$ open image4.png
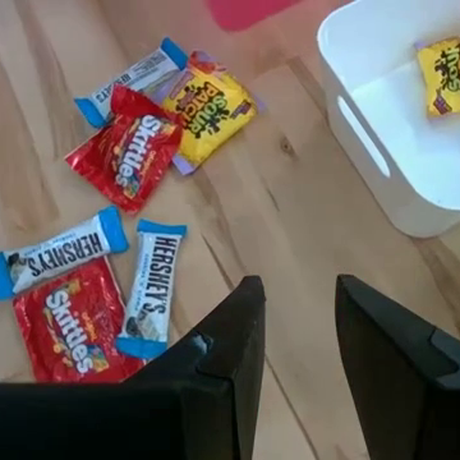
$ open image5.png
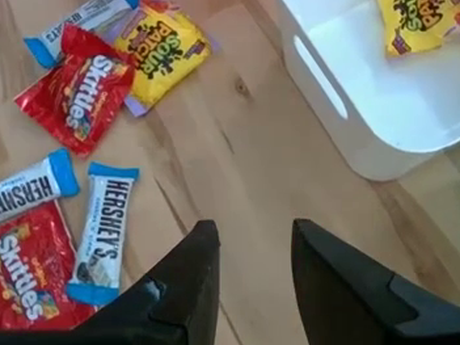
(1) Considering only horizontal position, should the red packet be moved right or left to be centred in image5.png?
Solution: right
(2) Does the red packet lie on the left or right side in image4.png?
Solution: left
